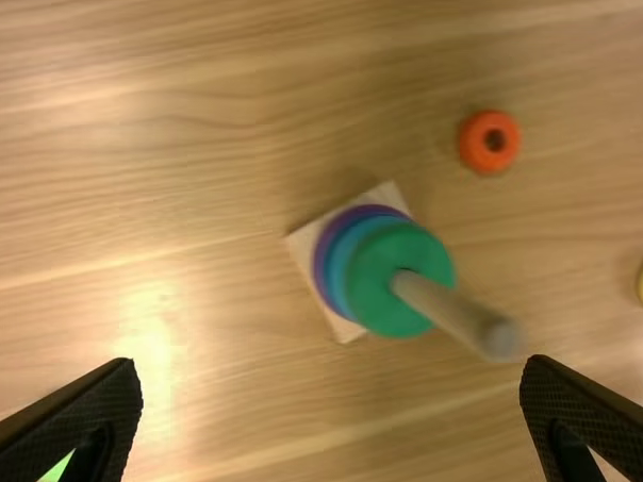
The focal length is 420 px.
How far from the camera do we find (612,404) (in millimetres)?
64

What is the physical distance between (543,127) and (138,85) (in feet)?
0.949

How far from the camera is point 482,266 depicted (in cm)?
31.4

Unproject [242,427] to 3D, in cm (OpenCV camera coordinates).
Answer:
(-5.8, 13.5, 30.2)

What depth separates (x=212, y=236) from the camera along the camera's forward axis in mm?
286

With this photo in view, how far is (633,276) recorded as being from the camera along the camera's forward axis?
333 mm

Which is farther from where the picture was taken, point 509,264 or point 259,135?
point 509,264

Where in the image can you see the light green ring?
(56, 470)

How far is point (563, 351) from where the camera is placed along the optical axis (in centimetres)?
33.1

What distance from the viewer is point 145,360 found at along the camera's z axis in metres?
0.288

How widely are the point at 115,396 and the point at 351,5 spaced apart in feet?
0.943

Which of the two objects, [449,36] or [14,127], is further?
[449,36]

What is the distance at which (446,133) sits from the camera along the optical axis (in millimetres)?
300

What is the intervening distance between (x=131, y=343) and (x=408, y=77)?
0.267m

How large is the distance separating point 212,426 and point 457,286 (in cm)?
20.7

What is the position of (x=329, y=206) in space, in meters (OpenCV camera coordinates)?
(0.006, -0.024, 0.294)

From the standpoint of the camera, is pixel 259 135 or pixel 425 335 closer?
pixel 259 135

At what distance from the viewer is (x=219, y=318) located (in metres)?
0.292
